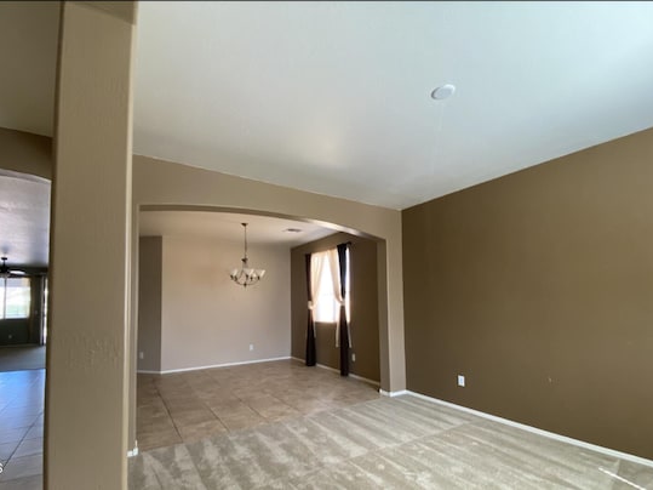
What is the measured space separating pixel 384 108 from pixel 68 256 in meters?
2.09

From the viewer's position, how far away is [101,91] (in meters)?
1.32

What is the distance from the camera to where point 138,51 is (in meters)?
1.78

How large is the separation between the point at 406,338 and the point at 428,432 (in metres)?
1.57

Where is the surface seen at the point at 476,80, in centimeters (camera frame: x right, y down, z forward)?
(91, -100, 221)

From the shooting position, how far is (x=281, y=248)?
27.0 feet

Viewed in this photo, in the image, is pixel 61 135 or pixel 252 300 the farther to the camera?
pixel 252 300

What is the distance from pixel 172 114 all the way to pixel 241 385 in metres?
4.44

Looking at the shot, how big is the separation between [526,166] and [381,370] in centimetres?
319

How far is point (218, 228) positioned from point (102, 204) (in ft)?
16.6

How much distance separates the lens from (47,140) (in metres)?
2.65

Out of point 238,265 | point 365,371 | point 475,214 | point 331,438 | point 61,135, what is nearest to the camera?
point 61,135

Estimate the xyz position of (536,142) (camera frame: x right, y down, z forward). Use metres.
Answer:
(1.80, -0.88, 3.16)

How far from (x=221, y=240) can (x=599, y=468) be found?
656 centimetres

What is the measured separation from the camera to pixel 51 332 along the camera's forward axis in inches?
47.2

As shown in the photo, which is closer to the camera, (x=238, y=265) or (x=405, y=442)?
(x=405, y=442)

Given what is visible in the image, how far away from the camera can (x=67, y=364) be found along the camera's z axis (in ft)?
4.00

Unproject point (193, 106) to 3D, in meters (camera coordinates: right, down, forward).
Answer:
(-0.91, -0.94, 2.36)

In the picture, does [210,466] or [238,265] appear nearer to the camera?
[210,466]

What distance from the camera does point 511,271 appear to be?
384 centimetres

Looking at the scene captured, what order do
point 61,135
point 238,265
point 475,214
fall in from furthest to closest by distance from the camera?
point 238,265 → point 475,214 → point 61,135

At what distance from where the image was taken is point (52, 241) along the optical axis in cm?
122

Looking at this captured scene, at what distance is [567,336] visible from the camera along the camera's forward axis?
3371 millimetres
